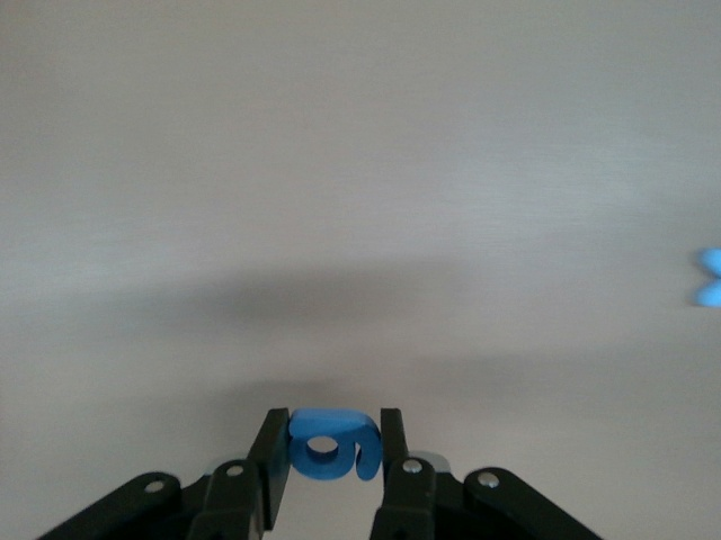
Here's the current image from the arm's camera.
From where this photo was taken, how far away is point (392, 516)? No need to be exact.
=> 4 inches
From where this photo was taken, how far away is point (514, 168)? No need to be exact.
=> 9 inches
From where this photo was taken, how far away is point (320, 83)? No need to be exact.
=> 9 inches
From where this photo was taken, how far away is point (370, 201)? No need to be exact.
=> 9 inches
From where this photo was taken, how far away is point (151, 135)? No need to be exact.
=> 9 inches
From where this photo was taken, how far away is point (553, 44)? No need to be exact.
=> 8 inches
